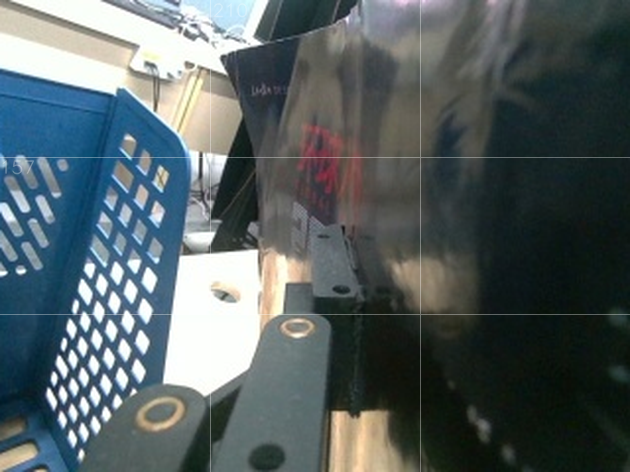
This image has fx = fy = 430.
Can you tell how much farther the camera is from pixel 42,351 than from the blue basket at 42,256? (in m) 0.042 metres
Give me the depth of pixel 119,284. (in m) 0.259 metres
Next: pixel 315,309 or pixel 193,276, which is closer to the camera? pixel 315,309
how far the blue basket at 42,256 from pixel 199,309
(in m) 0.281 metres
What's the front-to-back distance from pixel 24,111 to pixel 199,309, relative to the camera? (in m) 0.320 metres
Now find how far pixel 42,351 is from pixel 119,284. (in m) 0.119 metres
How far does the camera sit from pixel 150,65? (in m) 1.464 metres
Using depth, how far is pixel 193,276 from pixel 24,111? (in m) 0.396 metres
